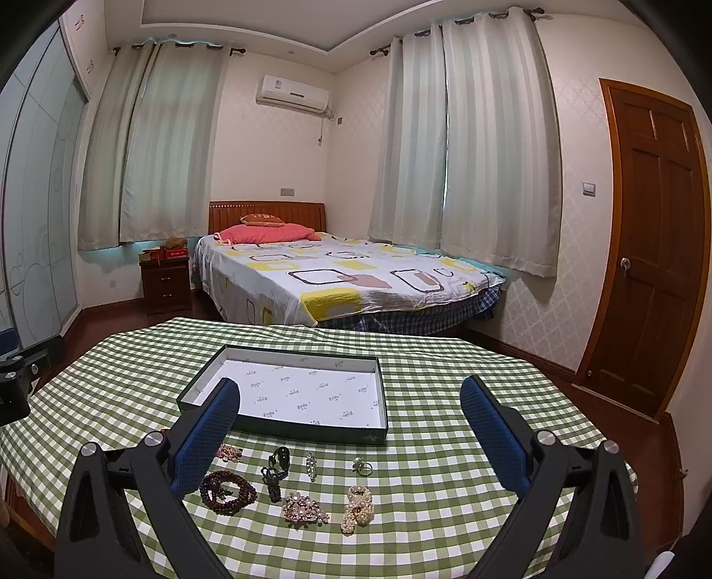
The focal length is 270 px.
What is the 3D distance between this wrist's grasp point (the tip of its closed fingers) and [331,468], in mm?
258

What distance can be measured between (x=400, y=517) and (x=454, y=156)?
2.084m

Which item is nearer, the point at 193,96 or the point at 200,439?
the point at 200,439

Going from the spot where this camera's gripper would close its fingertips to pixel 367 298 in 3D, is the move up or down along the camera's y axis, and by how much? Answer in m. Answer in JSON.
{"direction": "up", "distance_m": 0.061}

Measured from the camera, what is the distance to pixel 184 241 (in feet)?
6.745

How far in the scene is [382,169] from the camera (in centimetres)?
218.9

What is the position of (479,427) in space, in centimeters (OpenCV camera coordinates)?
(5.2, 4.9, 9.2)

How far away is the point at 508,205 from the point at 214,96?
273.2cm

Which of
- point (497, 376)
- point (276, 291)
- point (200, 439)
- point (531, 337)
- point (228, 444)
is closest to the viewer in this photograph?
point (200, 439)

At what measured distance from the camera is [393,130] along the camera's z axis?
204.0 centimetres

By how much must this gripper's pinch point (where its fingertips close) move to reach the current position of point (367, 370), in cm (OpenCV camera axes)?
(4.0, 9.7, 41.8)

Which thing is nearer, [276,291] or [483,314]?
[276,291]

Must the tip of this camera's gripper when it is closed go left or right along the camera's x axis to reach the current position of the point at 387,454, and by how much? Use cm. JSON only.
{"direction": "right", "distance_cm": 5.5}

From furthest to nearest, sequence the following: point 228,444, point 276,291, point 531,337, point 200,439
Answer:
point 531,337
point 276,291
point 228,444
point 200,439

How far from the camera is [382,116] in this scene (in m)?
2.211

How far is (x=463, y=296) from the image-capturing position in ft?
4.386

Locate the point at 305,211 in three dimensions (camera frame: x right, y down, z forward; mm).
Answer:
(-485, -1078, 2981)

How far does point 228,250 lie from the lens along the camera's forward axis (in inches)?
68.94

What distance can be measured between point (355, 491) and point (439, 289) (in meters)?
1.116

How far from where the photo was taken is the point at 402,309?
1.056 metres

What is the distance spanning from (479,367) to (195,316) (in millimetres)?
2123

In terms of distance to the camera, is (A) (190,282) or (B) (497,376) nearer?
(B) (497,376)

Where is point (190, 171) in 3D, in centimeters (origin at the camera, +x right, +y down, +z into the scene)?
(-146.4, -125.0, 201.1)

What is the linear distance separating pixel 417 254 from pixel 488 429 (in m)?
2.003

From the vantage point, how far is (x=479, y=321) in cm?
180.6

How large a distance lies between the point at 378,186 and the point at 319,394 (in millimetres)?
2207

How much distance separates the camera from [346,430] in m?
0.347
